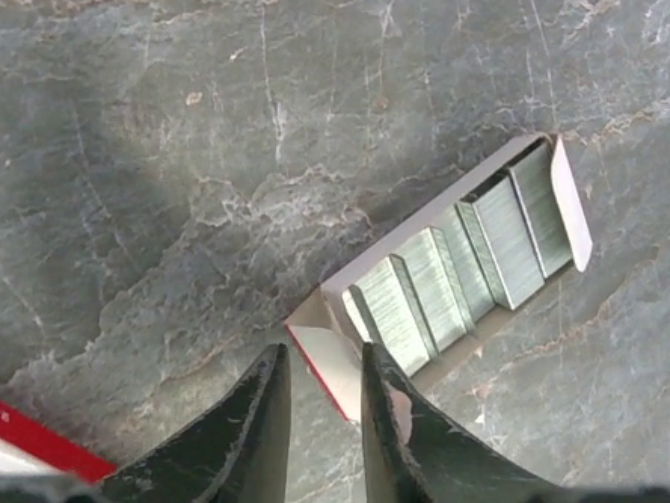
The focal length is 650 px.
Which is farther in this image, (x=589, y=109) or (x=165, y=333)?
(x=589, y=109)

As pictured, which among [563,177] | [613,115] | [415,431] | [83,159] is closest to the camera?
[415,431]

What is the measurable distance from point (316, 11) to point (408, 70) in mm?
27

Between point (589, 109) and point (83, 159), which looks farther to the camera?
point (589, 109)

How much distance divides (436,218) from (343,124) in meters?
0.032

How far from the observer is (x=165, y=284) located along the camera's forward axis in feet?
0.460

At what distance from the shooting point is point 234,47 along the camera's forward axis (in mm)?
134

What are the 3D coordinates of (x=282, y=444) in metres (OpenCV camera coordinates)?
(-0.011, 0.041, 0.136)

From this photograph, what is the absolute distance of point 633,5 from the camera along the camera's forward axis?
0.183m

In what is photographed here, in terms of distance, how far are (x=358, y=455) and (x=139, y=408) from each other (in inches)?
2.56

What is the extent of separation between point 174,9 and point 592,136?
12.3 cm

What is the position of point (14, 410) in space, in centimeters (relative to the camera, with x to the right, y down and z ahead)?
(-6.5, 3.2, 13.0)

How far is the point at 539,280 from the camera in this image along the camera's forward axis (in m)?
0.177

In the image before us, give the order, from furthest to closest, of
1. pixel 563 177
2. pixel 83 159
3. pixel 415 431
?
pixel 563 177
pixel 83 159
pixel 415 431

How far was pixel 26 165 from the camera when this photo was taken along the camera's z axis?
0.398 feet

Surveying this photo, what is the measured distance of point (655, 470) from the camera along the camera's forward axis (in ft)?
0.846

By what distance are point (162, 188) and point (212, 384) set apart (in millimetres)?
48

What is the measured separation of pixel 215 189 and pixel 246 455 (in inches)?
2.77

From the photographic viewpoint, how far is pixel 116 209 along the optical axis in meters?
0.131

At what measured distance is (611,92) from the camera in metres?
0.188

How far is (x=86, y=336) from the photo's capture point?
0.135m

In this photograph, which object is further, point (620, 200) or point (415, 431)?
point (620, 200)

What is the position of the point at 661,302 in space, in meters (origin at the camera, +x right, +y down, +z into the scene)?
(0.114, 0.018, 0.228)
